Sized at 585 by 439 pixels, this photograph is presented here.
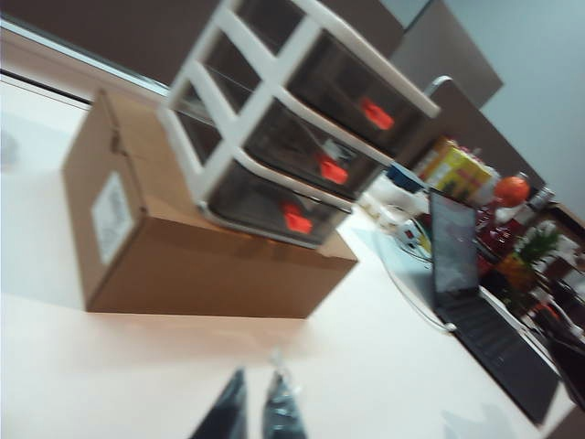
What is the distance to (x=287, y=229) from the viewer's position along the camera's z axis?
35.0 centimetres

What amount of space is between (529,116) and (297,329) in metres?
2.047

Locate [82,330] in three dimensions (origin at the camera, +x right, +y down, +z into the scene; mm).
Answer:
(-146, 74, 280)

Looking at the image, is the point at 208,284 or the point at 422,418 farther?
the point at 422,418

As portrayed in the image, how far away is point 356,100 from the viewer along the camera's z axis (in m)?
0.294

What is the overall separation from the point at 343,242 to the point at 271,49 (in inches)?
8.49

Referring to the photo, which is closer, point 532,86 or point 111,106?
point 111,106

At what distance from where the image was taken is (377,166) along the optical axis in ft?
1.191

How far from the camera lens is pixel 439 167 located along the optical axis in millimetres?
1127

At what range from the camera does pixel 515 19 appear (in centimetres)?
212.5

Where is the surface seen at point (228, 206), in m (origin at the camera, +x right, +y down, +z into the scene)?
(-0.052, -0.011, 0.305)

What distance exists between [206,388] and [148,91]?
1.683 feet

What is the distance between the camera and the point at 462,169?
1.102m

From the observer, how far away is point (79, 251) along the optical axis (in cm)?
32.1

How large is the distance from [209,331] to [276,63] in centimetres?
22.2

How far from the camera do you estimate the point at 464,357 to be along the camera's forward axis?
2.195 ft

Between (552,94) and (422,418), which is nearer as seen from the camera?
(422,418)
